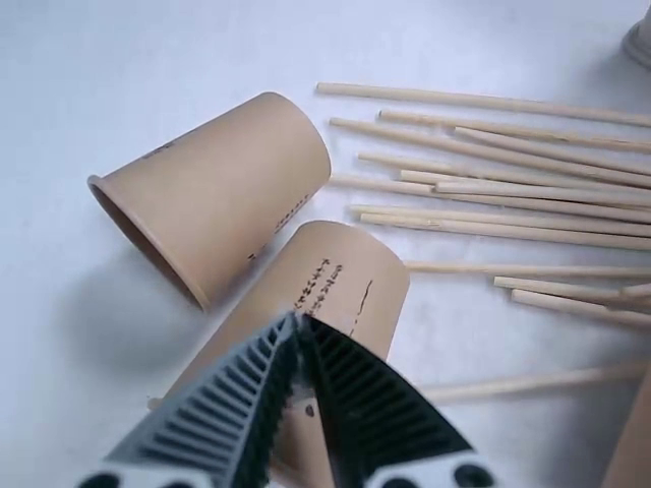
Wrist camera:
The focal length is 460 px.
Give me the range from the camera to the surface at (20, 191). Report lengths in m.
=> 0.243 metres
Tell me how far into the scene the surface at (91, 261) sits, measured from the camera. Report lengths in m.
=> 0.222 metres
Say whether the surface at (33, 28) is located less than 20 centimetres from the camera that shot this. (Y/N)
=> N
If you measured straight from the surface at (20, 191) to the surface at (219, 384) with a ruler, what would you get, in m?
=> 0.201 metres
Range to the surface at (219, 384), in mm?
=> 103 millimetres
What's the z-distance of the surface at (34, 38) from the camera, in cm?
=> 28.5 centimetres
